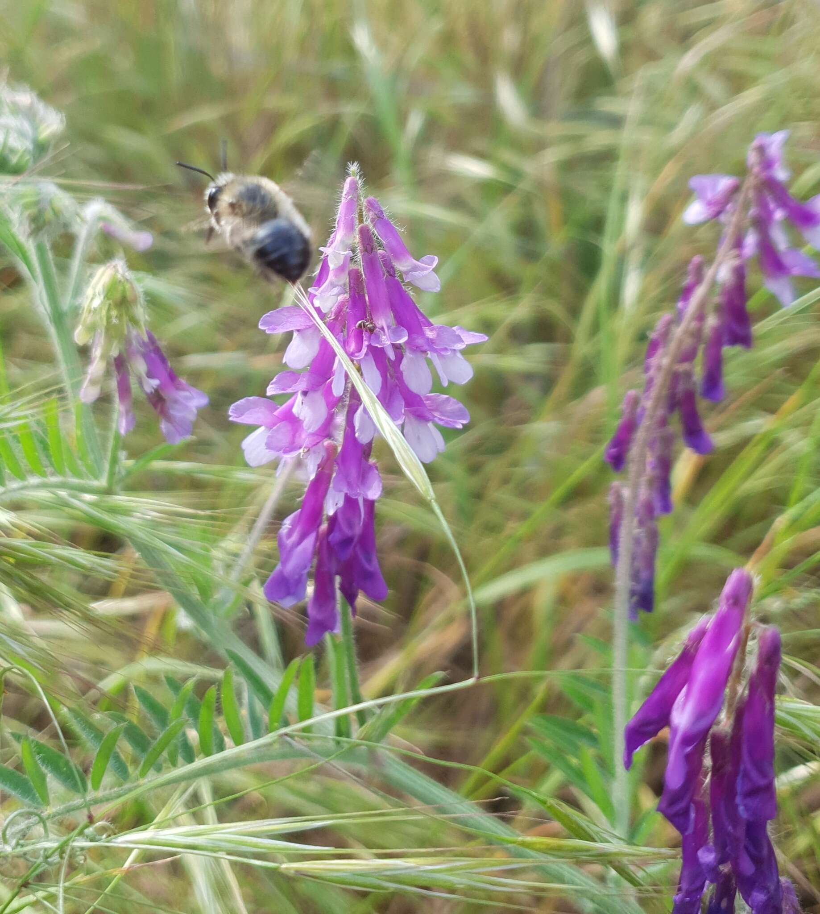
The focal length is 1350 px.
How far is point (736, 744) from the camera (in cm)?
15.6
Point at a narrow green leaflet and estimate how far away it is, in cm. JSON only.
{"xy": [56, 764], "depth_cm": 17.8}
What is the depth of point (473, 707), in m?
0.255
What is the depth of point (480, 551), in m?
0.270
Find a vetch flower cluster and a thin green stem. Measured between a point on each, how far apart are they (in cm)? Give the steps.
Vetch flower cluster: pixel (339, 411), depth ≈ 18.1 cm
Thin green stem: pixel (65, 343), depth ≈ 21.3 cm
Gap across the image ≈ 4.6 cm
Depth gap = 21.3 − 18.1 = 3.2 cm
Distance = √(gap across the image² + depth gap²) = √(4.6² + 3.2²) = 5.6 cm
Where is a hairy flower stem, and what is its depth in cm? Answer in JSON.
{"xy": [631, 503], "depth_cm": 19.4}
